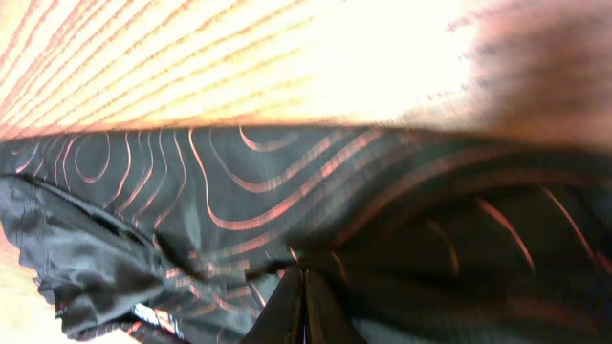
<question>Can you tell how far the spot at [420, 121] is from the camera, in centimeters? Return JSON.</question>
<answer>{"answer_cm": 9.6}</answer>
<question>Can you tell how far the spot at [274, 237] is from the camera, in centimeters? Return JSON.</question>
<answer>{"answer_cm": 12.6}</answer>
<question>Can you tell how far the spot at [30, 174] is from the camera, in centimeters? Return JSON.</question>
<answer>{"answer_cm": 22.1}</answer>
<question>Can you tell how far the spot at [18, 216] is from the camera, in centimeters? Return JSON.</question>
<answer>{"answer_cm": 24.2}</answer>
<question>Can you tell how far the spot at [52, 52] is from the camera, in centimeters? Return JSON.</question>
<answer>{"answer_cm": 17.5}</answer>
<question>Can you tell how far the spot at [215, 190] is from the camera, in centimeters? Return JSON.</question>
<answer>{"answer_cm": 13.8}</answer>
